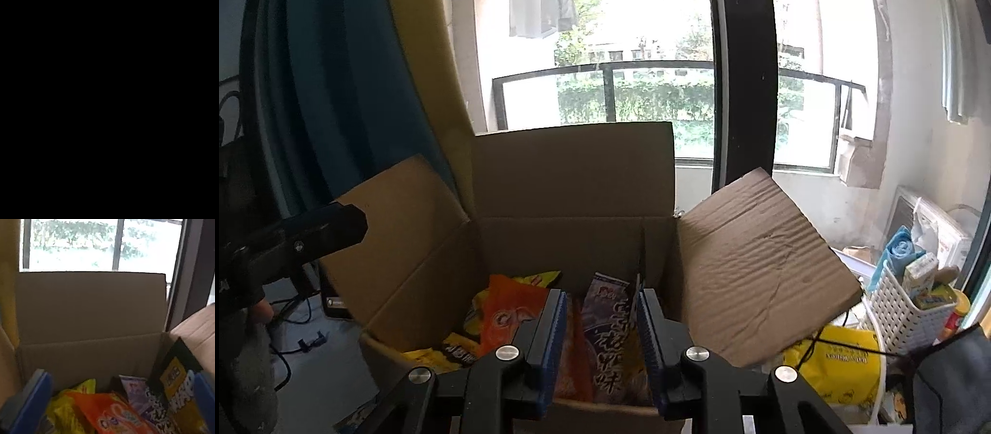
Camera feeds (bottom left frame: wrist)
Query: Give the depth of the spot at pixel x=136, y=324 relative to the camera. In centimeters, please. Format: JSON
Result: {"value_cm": 39.7}
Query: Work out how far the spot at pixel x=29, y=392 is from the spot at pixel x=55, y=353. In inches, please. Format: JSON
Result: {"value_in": 10.3}
